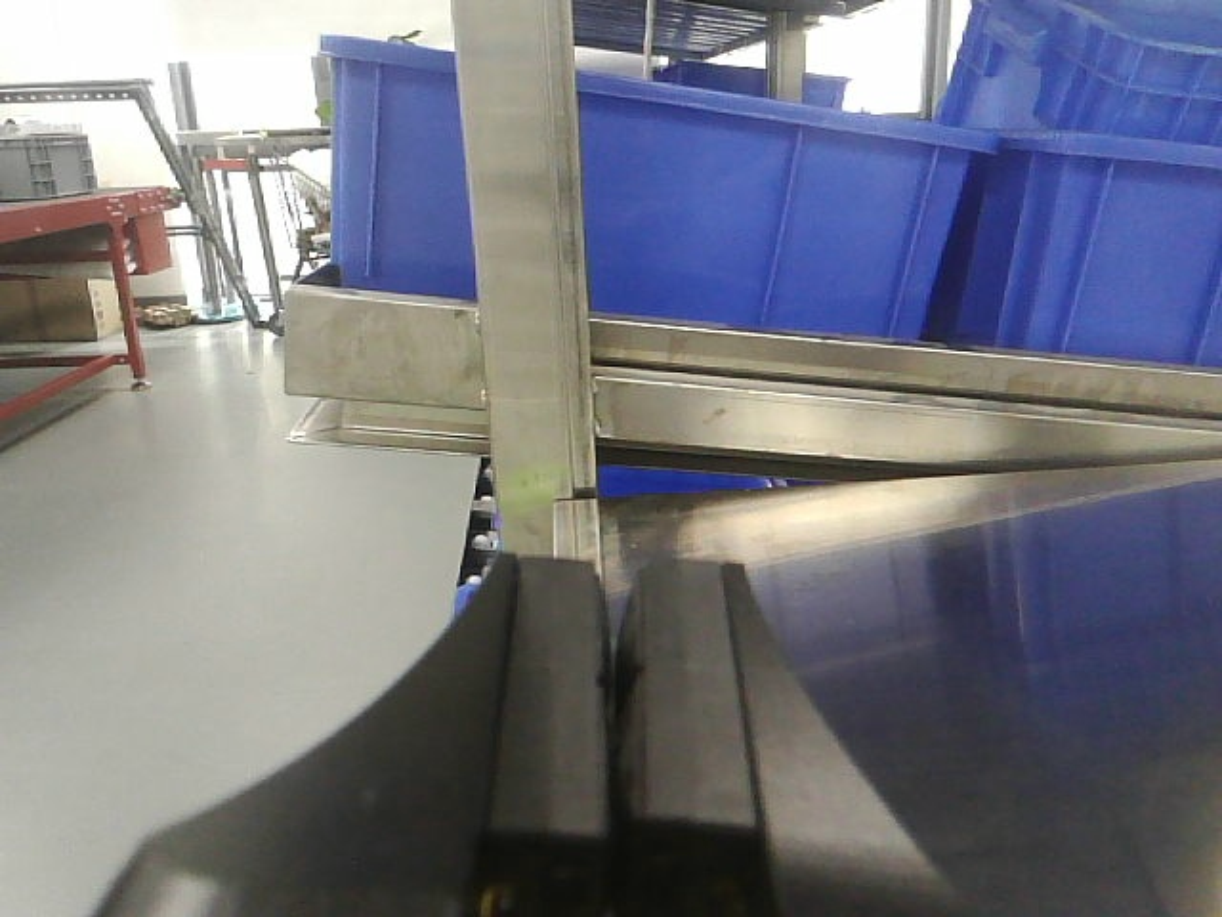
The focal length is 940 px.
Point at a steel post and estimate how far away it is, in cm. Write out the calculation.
Pixel: (526, 287)
Opposite edges: (479, 285), (585, 279)
Size in the image = sqrt((585 - 479)^2 + (285 - 279)^2) = 106 px
Physical size: about 6.0 cm
Depth = focal length * physical size / size in the image = 940 * 6.0 / 106 = 53.2 cm
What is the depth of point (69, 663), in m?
1.598
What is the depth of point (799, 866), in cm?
6.7
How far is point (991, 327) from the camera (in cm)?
68.0
